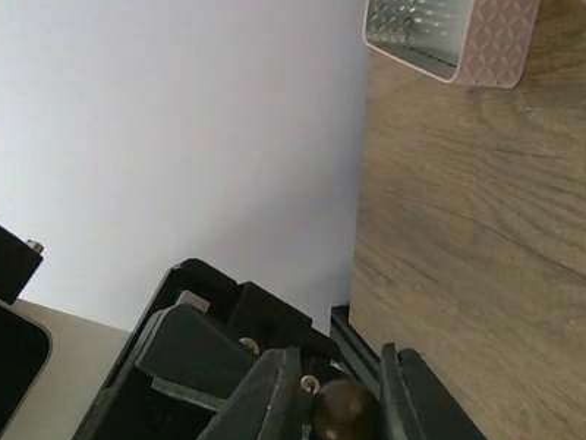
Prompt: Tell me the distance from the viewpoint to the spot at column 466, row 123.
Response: 43.7 cm.

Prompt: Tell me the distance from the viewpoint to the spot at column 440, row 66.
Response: 43.2 cm.

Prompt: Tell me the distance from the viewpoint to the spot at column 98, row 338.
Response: 17.1 cm.

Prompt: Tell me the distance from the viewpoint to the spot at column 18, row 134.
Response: 60.0 cm.

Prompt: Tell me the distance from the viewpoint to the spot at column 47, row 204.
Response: 62.5 cm.

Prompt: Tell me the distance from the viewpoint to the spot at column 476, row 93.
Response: 42.2 cm.

